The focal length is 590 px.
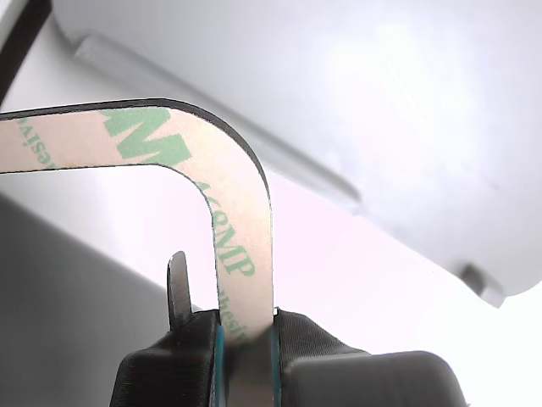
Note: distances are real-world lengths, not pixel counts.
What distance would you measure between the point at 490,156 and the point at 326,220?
0.08 m

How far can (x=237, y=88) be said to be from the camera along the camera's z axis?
225mm

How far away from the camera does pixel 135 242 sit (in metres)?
0.26

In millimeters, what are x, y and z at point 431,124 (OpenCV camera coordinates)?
(60, -37, 222)

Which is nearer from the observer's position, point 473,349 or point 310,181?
point 310,181

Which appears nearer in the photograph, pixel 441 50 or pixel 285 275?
pixel 441 50

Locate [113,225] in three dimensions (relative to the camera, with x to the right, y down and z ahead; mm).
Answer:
(-77, 4, 258)

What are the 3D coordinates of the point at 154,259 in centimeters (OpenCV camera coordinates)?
(-5.8, 1.9, 26.6)

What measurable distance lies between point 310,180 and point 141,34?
3.63 inches

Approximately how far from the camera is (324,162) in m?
0.24

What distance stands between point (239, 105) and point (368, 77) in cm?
5.2

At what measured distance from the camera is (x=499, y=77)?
212 millimetres

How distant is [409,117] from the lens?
0.730 ft

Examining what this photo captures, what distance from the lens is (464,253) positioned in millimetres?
239

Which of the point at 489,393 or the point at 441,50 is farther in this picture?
the point at 489,393

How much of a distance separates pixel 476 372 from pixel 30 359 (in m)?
0.24

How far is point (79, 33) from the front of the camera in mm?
217

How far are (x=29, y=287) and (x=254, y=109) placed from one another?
0.14 metres

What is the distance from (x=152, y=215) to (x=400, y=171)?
0.11 meters

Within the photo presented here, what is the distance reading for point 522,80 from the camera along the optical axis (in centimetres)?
21.2

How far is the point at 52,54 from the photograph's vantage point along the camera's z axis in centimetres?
23.2
